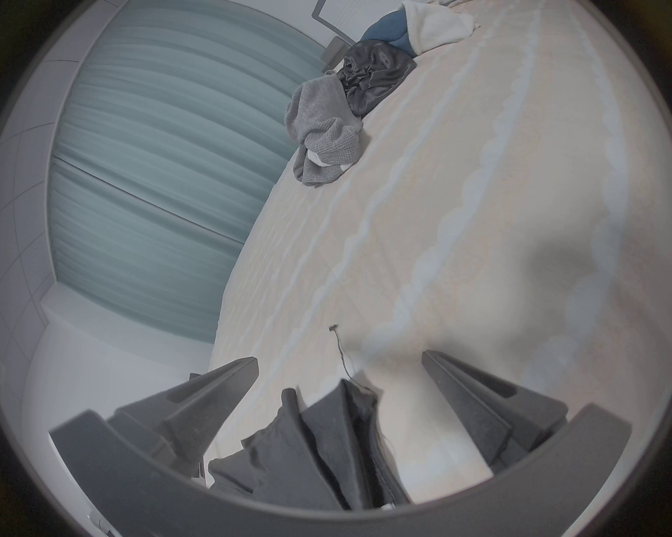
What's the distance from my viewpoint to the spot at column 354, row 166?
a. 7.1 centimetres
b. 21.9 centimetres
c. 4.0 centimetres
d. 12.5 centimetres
b
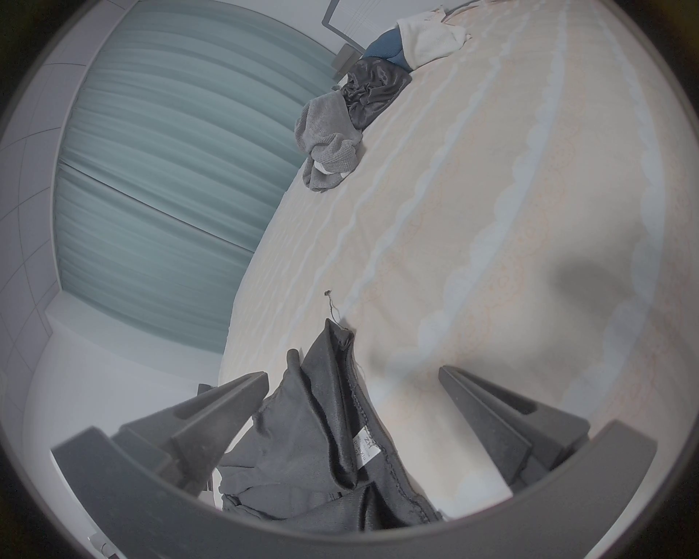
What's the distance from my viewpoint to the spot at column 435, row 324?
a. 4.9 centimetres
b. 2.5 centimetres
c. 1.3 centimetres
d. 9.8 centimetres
d
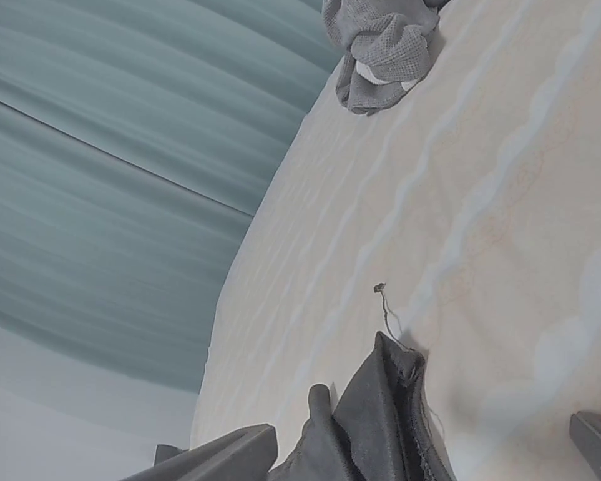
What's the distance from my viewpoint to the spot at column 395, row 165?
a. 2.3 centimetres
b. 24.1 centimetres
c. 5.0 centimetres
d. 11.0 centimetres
b
